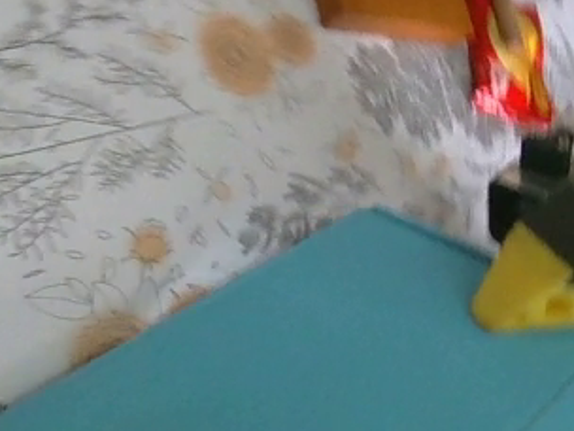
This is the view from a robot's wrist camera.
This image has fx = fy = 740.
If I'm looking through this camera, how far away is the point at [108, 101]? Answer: 32.8 centimeters.
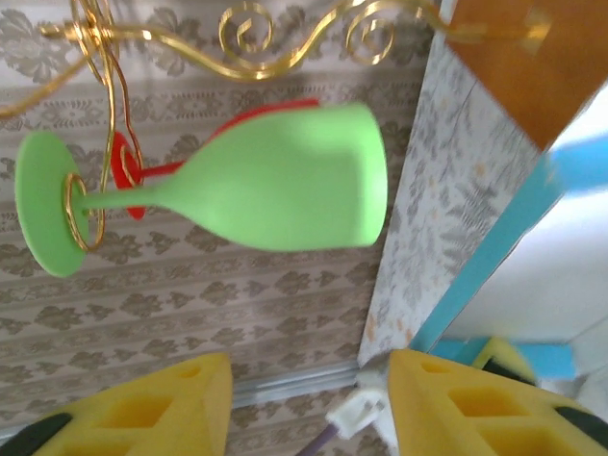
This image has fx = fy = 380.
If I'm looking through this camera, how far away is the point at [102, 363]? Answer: 73.8 centimeters.
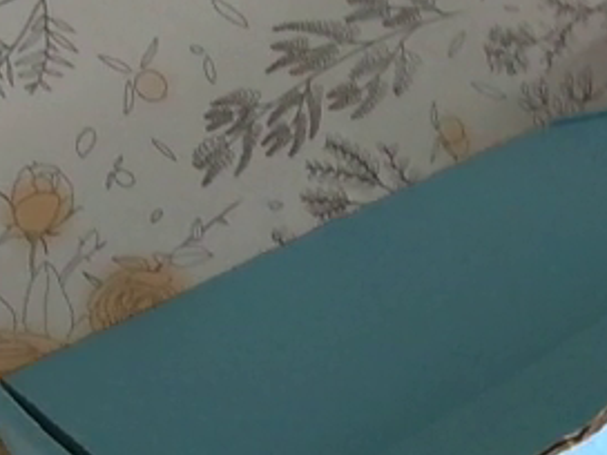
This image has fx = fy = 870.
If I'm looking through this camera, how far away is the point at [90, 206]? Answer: 23.5 centimeters.
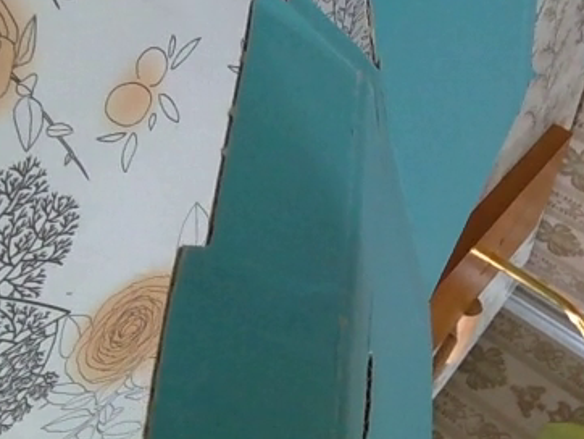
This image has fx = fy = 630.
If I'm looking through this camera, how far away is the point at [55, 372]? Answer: 18.2 centimeters.
